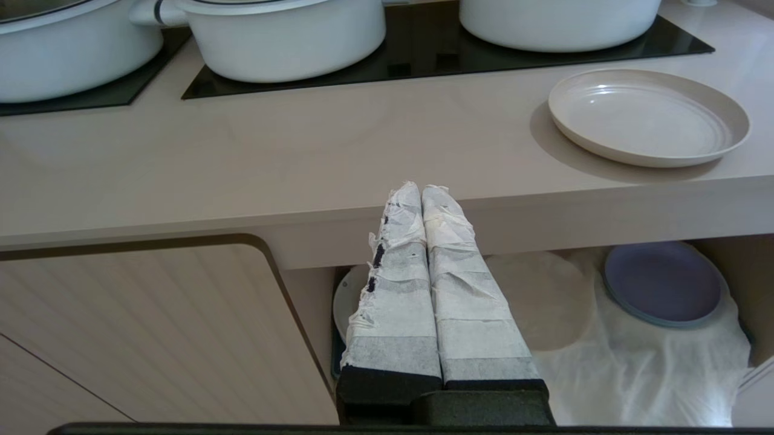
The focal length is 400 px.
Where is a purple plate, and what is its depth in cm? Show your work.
Position in the image: (665, 283)
Opposite edges: (605, 284), (725, 284)
Span in pixels = 725 - 605 = 120 px
Actual span ≈ 22.4 cm
Depth = focal length * actual span / span in pixels = 400 * 22.4 / 120 = 74.7 cm
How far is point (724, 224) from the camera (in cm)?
44.2
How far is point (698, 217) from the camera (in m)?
0.430
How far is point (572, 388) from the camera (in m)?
0.721
